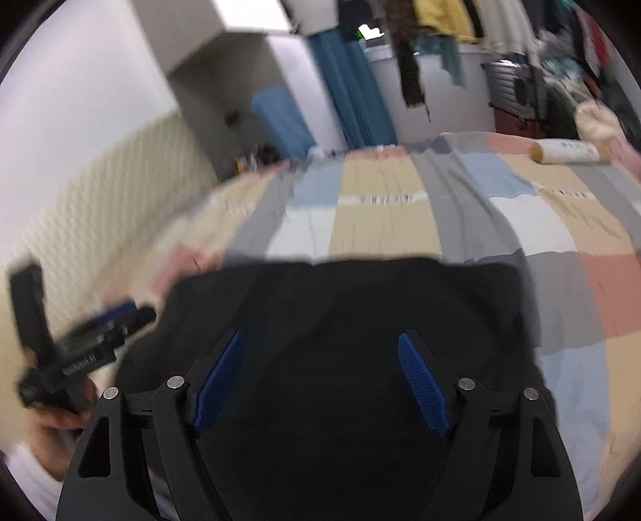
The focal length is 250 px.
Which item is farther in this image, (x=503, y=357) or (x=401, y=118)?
(x=401, y=118)

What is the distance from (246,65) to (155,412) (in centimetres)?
151.0

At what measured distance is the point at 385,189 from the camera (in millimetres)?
537

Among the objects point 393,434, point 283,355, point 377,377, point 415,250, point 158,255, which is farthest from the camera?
point 158,255

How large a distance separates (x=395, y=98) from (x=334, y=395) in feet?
6.840

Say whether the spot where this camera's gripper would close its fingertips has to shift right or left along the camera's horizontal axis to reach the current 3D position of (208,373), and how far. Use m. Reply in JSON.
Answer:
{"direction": "left", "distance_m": 0.044}

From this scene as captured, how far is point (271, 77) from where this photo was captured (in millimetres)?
1012

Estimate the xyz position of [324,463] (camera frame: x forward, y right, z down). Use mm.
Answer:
(177, 5, 185)

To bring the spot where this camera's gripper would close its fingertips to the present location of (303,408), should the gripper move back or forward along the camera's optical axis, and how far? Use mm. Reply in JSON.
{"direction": "forward", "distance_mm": 95}

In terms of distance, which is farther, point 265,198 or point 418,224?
point 265,198

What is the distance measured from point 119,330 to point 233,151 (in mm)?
1390

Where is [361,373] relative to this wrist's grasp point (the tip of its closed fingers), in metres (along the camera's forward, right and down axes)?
(0.111, 0.044, 0.076)

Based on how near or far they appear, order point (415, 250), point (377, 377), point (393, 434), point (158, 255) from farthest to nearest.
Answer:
point (158, 255) → point (415, 250) → point (377, 377) → point (393, 434)

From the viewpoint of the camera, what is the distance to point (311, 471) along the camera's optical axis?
17.4 centimetres

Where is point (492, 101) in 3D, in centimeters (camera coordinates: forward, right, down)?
(126.1, 139.8, -133.1)

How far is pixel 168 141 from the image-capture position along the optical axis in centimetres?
84.7

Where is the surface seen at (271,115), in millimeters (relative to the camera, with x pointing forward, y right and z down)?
(905, -205, -655)

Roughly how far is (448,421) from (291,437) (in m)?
0.198

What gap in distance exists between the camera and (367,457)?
0.565 ft

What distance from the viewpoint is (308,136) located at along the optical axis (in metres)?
1.163

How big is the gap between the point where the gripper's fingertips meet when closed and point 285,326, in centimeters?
19.7

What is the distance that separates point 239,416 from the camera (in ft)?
0.743

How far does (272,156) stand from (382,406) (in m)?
1.238

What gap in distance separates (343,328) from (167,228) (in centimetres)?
71.9

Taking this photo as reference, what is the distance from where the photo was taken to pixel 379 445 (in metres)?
0.178

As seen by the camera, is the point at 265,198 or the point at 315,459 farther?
the point at 265,198

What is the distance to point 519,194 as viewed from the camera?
13.70 inches
